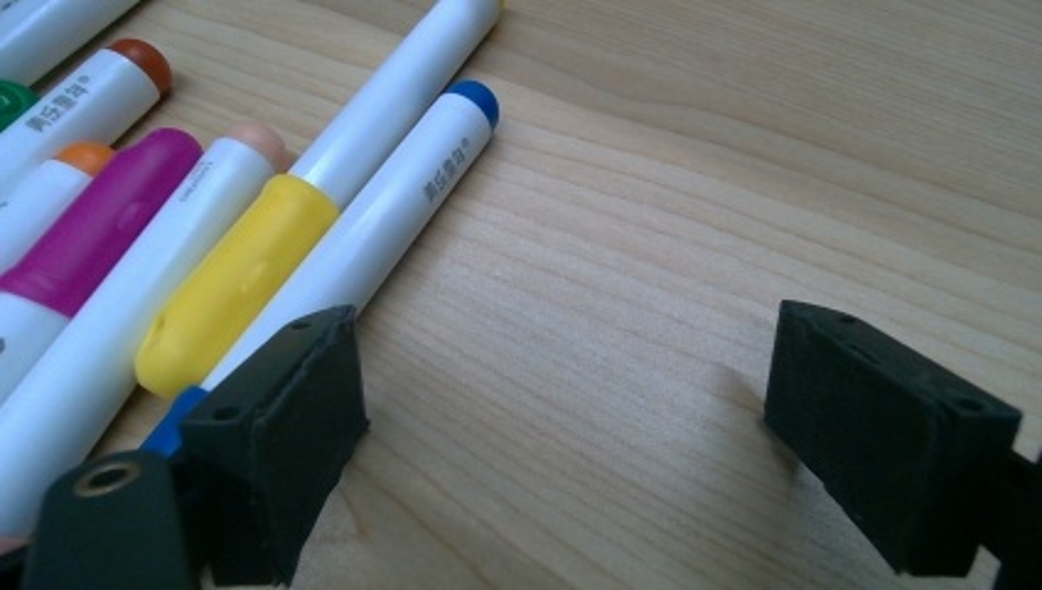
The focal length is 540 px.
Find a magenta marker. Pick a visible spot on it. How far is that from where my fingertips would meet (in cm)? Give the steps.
Where the fingertips would meet: at (562, 335), depth ≈ 11.2 cm
Magenta marker: at (47, 283), depth ≈ 9.9 cm
Forward = object depth - fingertip depth = 9.9 - 11.2 = -1.3 cm
Right of the fingertips ≈ -9.7 cm
Down from the fingertips ≈ -1.1 cm
Straight-line distance = √(forward² + right² + down²) = √((-1.3)² + (-9.7)² + (-1.1)²) = 9.8 cm
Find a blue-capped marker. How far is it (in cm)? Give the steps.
Pixel: (337, 276)
Edges: (333, 228), (388, 273)
Span in the image = √((388 - 333)² + (273 - 228)²) = 71 px
Real span ≈ 1.4 cm
Depth = focal length · real span / span in the image = 540 · 1.4 / 71 = 10.6 cm
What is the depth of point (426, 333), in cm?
11.0
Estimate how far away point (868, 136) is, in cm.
13.8
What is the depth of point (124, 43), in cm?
13.4
